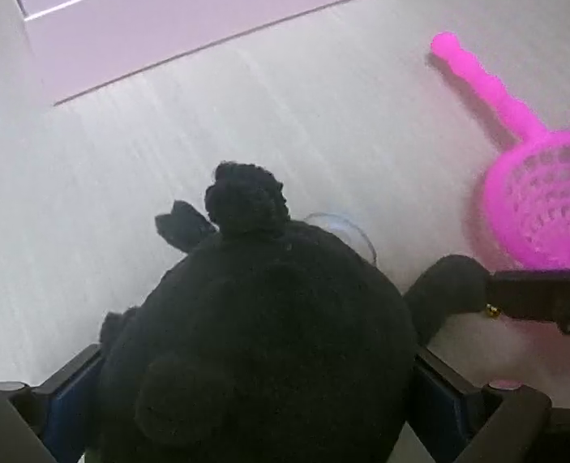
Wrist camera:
| the point at x=297, y=160 camera depth | 25 cm |
| estimated depth of the point at x=558, y=79 | 28 cm |
| camera-to-point at x=58, y=122 distance | 26 cm |
| distant one of the point at x=437, y=394, the point at x=396, y=461 | the point at x=396, y=461 |
| sensor-to-point at x=399, y=54 distance | 29 cm |
